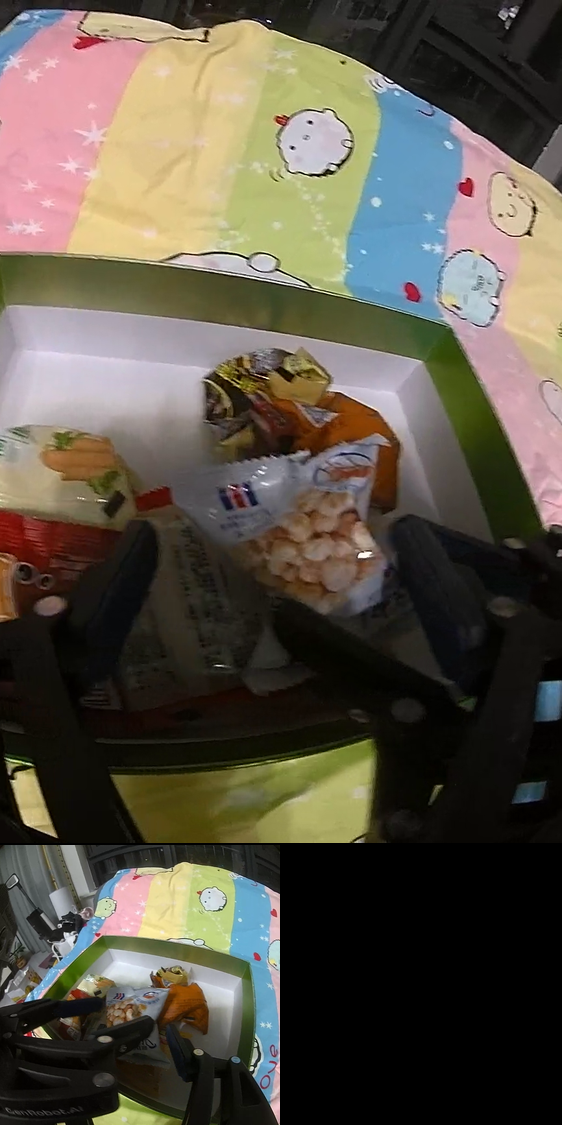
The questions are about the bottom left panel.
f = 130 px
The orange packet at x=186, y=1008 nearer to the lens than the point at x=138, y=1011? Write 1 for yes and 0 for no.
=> 0
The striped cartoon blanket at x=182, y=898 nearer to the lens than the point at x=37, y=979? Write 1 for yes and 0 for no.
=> 1
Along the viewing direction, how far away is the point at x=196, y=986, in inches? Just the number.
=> 6.1
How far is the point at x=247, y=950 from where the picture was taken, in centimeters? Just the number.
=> 24.8
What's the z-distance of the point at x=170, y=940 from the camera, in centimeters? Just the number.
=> 31.9
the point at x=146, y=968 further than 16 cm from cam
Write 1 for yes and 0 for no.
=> 1
